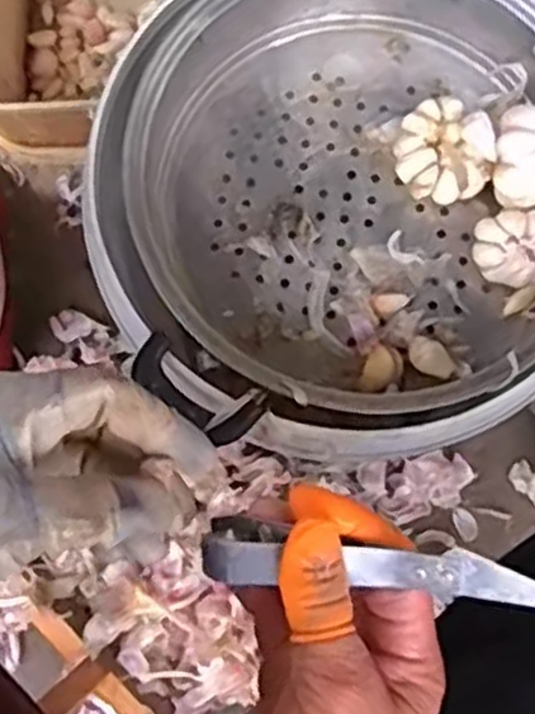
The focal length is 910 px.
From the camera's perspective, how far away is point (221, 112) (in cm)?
57.7

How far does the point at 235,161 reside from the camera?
57.4cm

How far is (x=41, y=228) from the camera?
89.9 centimetres

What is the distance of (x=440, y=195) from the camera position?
0.554 metres

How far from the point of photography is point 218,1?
1.703ft

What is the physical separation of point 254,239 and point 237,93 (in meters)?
0.097

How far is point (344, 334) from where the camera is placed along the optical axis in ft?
1.815

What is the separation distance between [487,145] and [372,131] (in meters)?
0.079

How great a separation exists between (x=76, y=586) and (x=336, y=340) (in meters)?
0.370

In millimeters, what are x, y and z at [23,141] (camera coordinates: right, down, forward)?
(-222, -197, 828)

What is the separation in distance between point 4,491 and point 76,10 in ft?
2.338

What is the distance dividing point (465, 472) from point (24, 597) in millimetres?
403

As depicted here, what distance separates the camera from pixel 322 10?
22.44 inches

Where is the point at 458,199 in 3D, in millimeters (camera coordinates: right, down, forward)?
(118, -98, 561)

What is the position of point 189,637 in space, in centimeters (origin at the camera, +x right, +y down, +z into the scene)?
(-6.6, 23.7, 76.9)

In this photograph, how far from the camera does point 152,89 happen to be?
51.5 centimetres

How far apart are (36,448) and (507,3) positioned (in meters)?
0.375

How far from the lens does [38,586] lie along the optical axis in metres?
0.765
